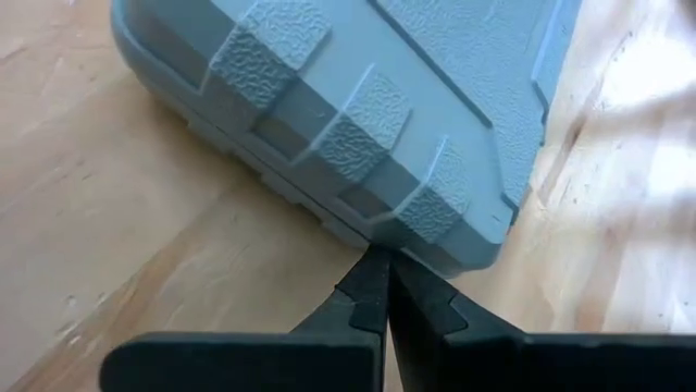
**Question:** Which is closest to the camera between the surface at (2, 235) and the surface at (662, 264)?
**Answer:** Looking at the surface at (2, 235) and the surface at (662, 264), what sits nearer the lens is the surface at (2, 235).

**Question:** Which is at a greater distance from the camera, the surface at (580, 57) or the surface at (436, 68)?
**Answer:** Between the surface at (580, 57) and the surface at (436, 68), the more distant from the lens is the surface at (580, 57).

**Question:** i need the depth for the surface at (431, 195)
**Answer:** The estimated depth of the surface at (431, 195) from the camera is 88 millimetres.

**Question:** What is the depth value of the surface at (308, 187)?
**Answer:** The camera is separated from the surface at (308, 187) by 97 millimetres.

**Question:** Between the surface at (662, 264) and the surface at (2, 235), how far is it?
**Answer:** The surface at (2, 235) and the surface at (662, 264) are 416 millimetres apart.

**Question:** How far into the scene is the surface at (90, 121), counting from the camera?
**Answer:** The estimated depth of the surface at (90, 121) from the camera is 97 millimetres.

